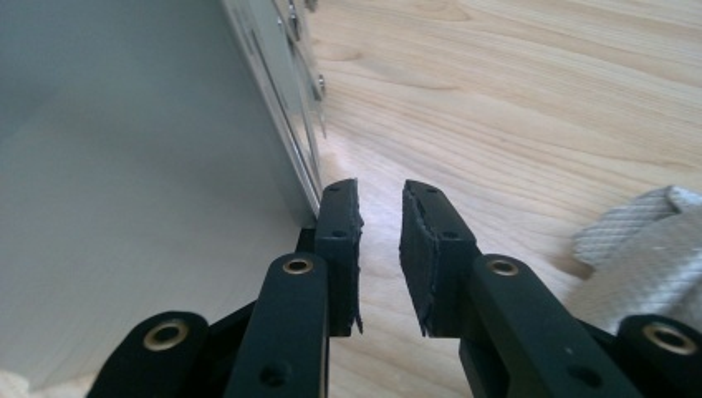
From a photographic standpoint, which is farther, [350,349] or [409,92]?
[409,92]

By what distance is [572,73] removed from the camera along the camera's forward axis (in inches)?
7.91

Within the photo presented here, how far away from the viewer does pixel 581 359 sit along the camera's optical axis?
0.05 meters

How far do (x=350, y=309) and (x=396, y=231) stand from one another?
86mm

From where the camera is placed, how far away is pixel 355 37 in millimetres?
237

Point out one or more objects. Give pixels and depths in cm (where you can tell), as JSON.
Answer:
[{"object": "end plate", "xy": [125, 166]}, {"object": "grey woven strap", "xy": [629, 241], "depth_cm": 13.1}]

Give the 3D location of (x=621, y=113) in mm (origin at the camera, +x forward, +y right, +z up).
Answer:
(184, 140, 44)

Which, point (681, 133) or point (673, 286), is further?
point (681, 133)

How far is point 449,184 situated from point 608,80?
0.11 m

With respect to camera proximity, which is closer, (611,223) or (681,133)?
(611,223)

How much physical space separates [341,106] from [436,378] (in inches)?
5.71

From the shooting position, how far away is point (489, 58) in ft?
0.70

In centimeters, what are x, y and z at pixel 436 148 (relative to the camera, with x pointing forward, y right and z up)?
(18.5, 4.4, 2.6)

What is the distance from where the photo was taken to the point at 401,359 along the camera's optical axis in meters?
0.14

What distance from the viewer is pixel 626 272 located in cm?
11.8

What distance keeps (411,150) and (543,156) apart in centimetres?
6.4

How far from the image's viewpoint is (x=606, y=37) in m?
0.21

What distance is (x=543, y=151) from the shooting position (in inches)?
6.98
